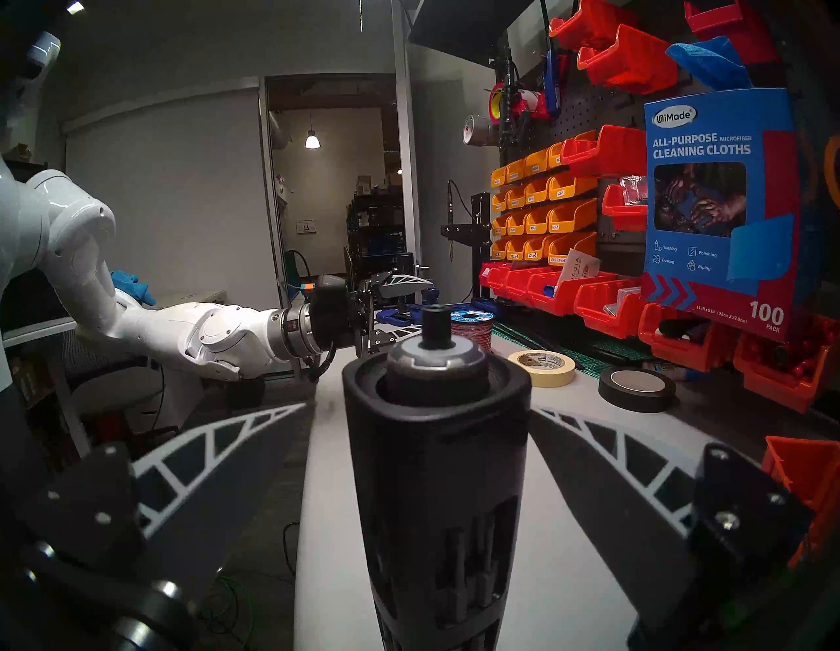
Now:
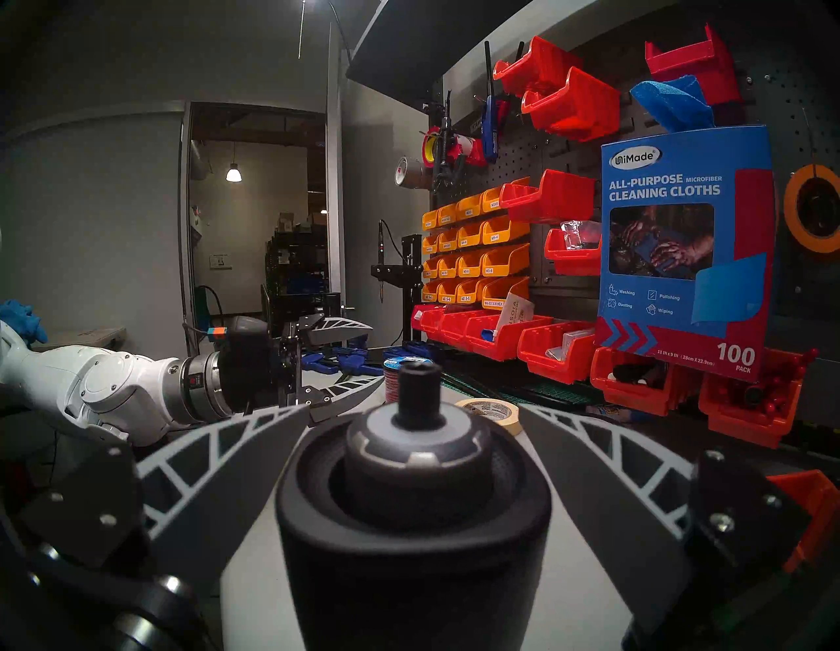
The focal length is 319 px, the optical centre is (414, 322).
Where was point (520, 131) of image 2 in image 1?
[585, 83]
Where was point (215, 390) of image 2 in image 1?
[307, 333]
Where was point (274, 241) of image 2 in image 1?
[353, 204]
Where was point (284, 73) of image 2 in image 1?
[352, 37]
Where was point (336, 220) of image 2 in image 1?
[410, 181]
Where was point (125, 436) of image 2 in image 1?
[237, 369]
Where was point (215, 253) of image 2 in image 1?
[300, 219]
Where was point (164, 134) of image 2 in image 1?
[244, 110]
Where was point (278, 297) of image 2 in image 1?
[359, 258]
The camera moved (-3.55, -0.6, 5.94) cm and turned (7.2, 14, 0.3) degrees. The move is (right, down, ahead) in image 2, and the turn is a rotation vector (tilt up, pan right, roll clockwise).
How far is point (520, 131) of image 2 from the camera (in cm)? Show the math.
Same point in image 1: (585, 83)
Lens distortion: too large to triangulate
Estimated depth: about 71.6 cm
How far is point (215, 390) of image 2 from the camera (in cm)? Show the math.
Same point in image 1: (307, 333)
Lens distortion: too large to triangulate
Estimated depth: about 31.2 cm
